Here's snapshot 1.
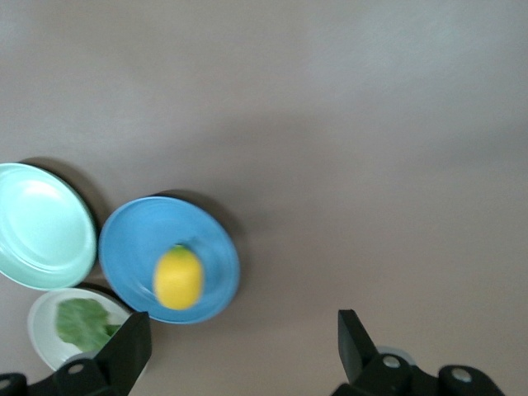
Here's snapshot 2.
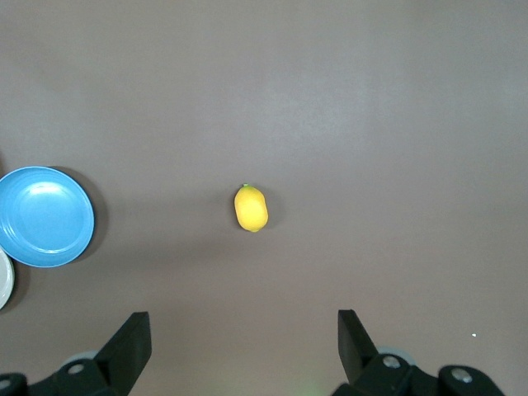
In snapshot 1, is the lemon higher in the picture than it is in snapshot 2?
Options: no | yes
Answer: no
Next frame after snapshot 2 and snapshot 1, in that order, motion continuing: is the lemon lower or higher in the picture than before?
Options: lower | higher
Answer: lower
